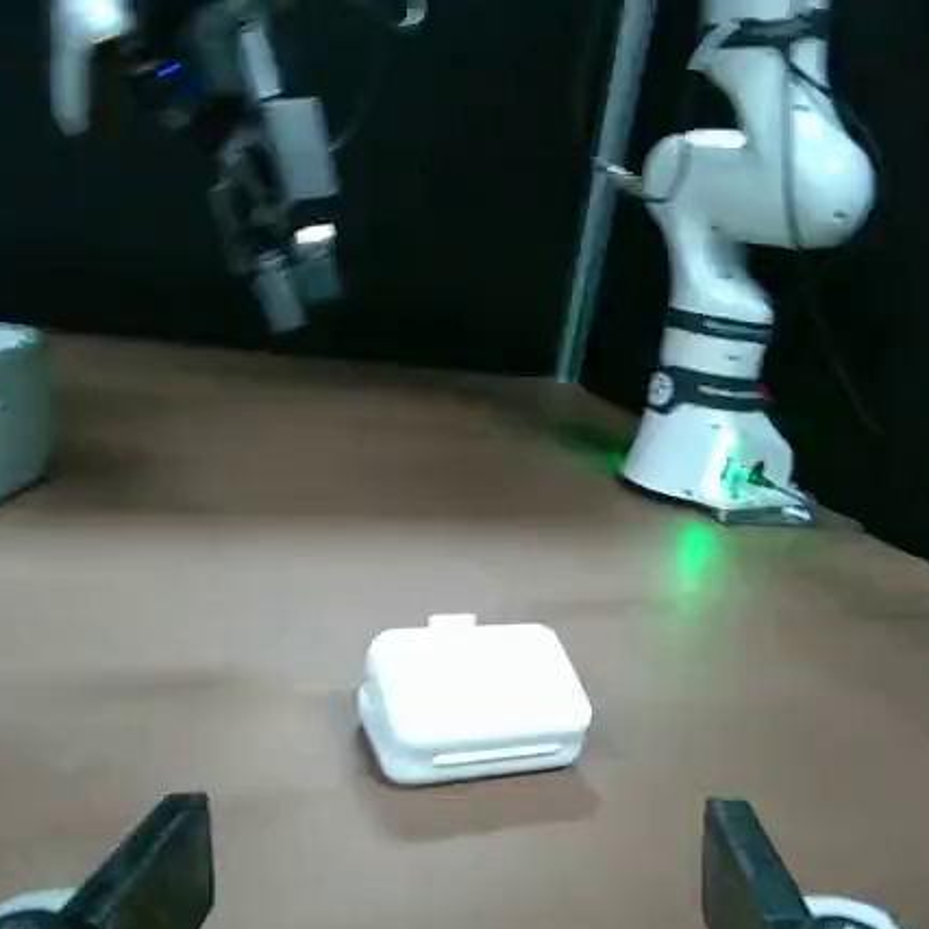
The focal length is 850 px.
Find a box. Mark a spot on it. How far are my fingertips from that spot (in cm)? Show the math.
Where the fingertips would meet: pixel (461, 808), depth: about 15.6 cm
Box: pixel (475, 701), depth: about 41.4 cm
Forward = object depth - fingertip depth = 41.4 - 15.6 = 25.8 cm
Right of the fingertips: about -0.7 cm
Down from the fingertips: about 3.1 cm
Straight-line distance = sqrt(forward^2 + right^2 + down^2) = sqrt(25.8^2 + (-0.7)^2 + 3.1^2) = 26.0 cm
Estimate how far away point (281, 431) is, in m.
0.962
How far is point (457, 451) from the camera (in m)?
1.003
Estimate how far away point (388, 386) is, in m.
1.299
